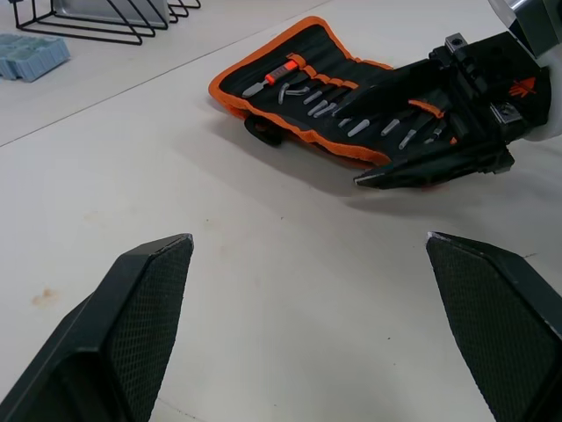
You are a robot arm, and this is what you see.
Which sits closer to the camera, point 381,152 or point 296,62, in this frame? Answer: Point 381,152, it seems.
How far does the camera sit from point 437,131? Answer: Its depth is about 22.3 centimeters.
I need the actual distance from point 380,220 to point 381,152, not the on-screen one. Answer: About 4.8 centimeters apart.
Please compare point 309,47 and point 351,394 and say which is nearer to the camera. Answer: Looks like point 351,394.
